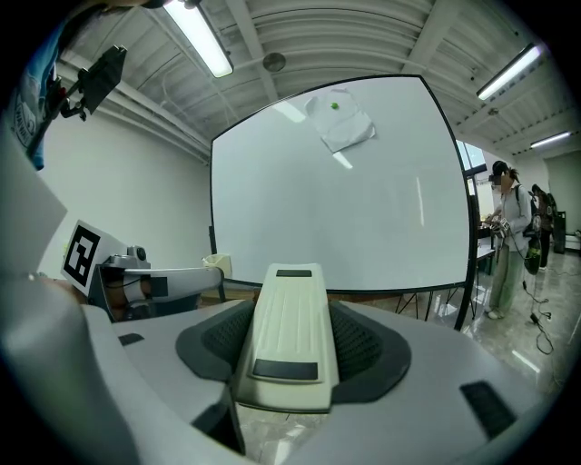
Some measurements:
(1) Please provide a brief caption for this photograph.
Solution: Gripper holding a pale object before a whiteboard
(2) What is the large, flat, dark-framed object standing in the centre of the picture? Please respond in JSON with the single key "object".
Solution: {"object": "whiteboard"}
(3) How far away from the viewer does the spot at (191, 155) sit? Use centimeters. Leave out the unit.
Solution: 190.9
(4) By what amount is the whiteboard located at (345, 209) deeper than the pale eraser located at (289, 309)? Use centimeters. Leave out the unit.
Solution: 37.1
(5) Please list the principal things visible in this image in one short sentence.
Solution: The image shows a gripper holding a pale object with dark strips, a large whiteboard with a white sheet-like item attached, a black-and-white square marker, ceiling lights, and people on the right.
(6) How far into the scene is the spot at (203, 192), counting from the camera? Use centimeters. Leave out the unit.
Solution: 230.3
